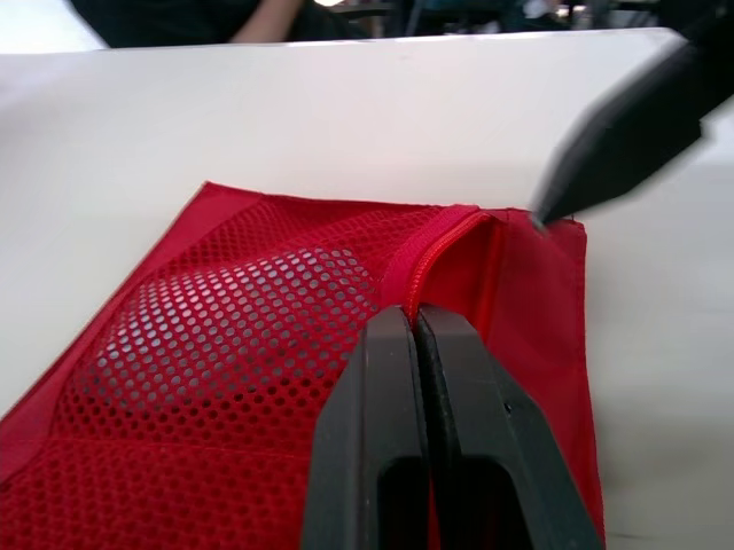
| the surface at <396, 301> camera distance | 0.10 meters. |
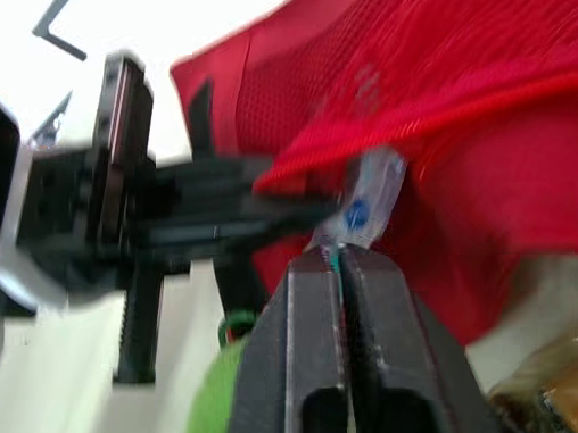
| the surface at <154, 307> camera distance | 0.16 meters. |
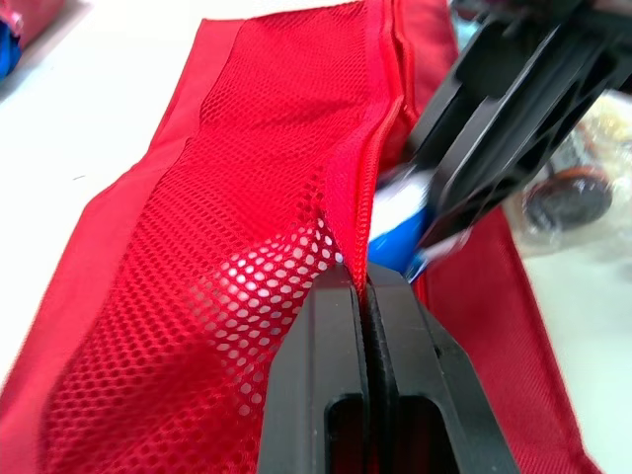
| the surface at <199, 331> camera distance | 0.11 meters. |
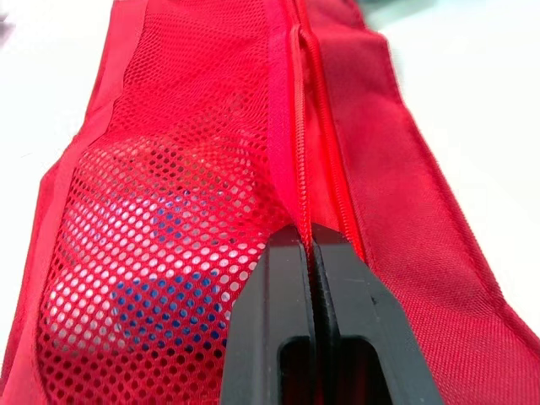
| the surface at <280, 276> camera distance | 0.07 meters. |
